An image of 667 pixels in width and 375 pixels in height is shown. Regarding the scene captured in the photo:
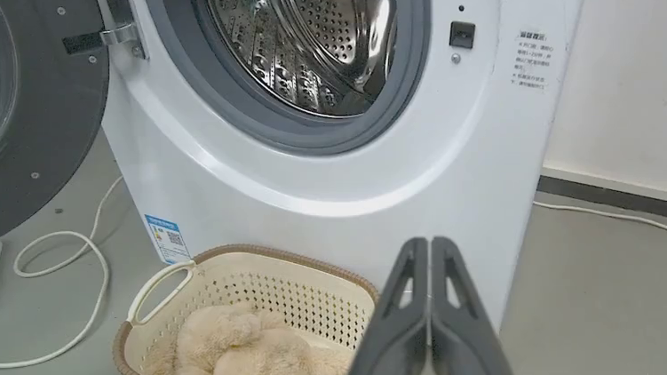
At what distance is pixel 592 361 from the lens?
607 millimetres

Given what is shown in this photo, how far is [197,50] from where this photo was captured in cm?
58.4

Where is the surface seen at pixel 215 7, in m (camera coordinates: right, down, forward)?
(-0.148, -0.231, 0.620)

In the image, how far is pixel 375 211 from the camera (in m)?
0.534

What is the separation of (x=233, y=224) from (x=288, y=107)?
0.201m

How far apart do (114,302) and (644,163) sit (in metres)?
1.063

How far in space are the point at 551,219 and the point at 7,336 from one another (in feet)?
3.390

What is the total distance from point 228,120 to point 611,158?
0.770m

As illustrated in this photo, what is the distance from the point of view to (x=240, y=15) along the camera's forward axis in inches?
25.92

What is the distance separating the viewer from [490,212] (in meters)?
0.454

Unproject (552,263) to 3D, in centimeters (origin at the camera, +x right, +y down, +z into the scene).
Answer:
(42.9, 14.7, 79.4)

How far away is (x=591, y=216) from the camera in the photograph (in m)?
0.902

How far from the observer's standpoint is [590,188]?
91.1 cm

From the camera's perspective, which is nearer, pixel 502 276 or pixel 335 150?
pixel 502 276

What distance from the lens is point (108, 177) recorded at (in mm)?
1189

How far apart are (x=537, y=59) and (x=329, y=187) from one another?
29.9 centimetres

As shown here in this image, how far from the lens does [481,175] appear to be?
437 millimetres

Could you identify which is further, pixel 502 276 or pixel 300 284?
pixel 300 284

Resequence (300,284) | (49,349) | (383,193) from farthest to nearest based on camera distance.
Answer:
1. (49,349)
2. (300,284)
3. (383,193)

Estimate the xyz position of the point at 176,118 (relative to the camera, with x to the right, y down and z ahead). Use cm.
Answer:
(-20.4, -9.0, 64.0)

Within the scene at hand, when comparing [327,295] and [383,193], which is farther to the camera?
[327,295]

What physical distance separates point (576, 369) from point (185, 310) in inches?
23.21

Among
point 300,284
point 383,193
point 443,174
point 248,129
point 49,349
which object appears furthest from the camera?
point 49,349
